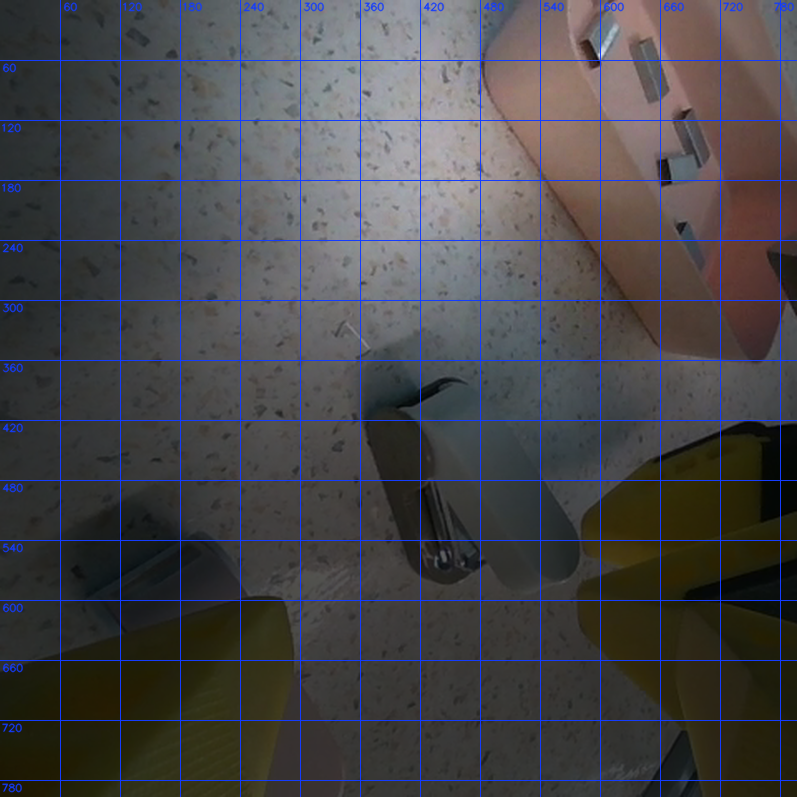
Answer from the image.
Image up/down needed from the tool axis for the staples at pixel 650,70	up
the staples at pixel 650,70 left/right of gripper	right
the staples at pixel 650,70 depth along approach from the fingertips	26.0 cm
